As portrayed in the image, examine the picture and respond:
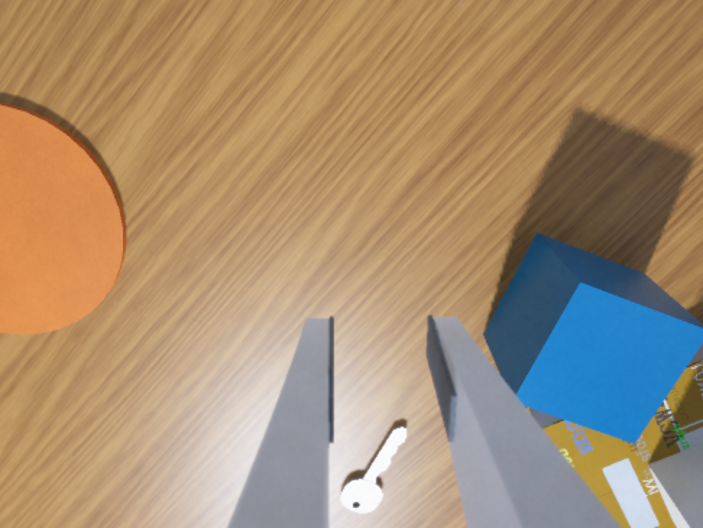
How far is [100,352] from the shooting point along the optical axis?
274 millimetres

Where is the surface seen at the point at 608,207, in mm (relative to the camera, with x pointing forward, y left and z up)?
(252, -102, 22)

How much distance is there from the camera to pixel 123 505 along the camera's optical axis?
0.306 m

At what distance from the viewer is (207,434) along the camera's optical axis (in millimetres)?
291

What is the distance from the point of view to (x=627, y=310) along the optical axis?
0.700ft

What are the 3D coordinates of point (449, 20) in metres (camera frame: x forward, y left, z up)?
(0.225, -0.035, 0.087)

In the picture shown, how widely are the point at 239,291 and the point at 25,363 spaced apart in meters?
0.103

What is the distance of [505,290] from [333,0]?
0.133 meters

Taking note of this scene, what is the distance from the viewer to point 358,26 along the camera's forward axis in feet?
0.738

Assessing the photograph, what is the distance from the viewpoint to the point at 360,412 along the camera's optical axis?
0.287 m

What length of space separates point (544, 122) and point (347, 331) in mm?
116

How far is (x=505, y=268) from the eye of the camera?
26.1 centimetres

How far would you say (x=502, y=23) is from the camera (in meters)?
0.225
